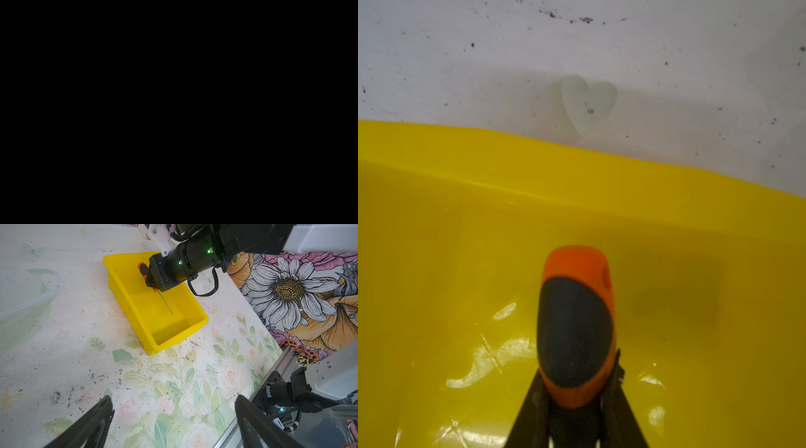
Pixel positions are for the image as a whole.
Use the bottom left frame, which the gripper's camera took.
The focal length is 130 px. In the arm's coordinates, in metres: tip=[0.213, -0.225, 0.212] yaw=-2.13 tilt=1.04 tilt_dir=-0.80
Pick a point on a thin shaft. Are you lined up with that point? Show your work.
Thin shaft: pixel (165, 302)
Going straight down, the gripper lands at: (135, 408)
Gap right in the image ~ 0.050 m
Gap up in the image ~ 0.272 m
Image right, in the arm's axes = (cos(yaw), sin(yaw)) = (cos(-2.13), sin(-2.13)) = (-0.531, -0.848)
Image up, in the arm's axes = (-sin(yaw), cos(yaw)) = (0.848, -0.531)
Move = gap right * image right + gap up * image up = 0.050 * (-0.531, -0.848) + 0.272 * (0.848, -0.531) = (0.204, -0.187) m
Target = tip + move = (0.213, -0.225) + (0.204, -0.187) = (0.417, -0.412) m
Length of the move = sqrt(0.204**2 + (-0.187)**2) = 0.277 m
Lined up (within 0.02 m)? 0.277 >= 0.02, so no
